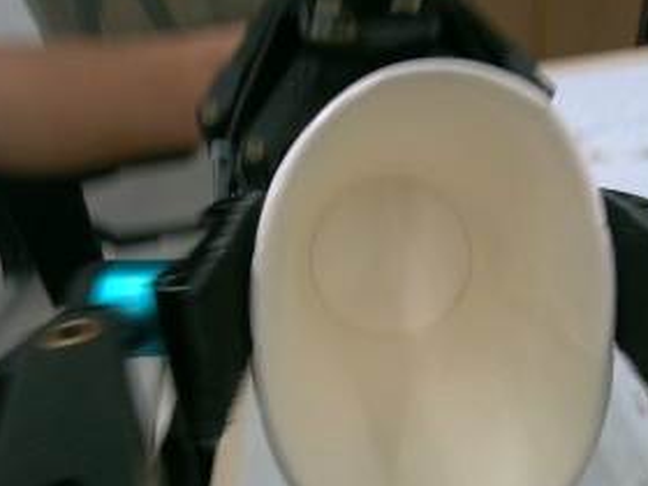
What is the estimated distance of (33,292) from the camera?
1.500 meters

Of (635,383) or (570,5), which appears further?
(570,5)

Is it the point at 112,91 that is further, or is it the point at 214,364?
the point at 112,91

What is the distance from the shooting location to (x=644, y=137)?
362mm

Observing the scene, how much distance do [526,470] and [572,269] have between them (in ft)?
0.137

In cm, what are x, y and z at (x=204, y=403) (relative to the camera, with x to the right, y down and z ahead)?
(-1.9, 2.6, 8.4)

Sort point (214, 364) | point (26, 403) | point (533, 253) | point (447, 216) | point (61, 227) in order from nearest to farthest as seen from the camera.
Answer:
point (26, 403) < point (214, 364) < point (533, 253) < point (447, 216) < point (61, 227)

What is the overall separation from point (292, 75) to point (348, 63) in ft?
0.061

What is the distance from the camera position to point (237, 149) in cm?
15.9

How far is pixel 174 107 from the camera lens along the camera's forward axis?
12.76 inches

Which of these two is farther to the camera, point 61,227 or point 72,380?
point 61,227

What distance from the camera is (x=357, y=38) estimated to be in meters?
0.162

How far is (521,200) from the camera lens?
0.373 feet

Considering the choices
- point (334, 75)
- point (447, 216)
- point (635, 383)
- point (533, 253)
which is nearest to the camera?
point (533, 253)

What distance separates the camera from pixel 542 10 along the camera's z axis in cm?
165.4

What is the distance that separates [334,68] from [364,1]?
0.024 meters

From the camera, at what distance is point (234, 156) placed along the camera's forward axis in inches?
6.25

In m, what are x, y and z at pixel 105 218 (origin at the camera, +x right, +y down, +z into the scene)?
(-0.795, -0.088, 1.962)

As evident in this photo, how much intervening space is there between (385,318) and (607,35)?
204.0 cm

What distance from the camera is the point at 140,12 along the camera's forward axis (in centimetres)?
157.3

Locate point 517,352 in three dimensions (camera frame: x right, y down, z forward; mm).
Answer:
(45, 26, 113)

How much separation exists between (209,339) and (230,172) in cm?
8.5

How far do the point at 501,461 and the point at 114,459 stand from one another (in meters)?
0.075
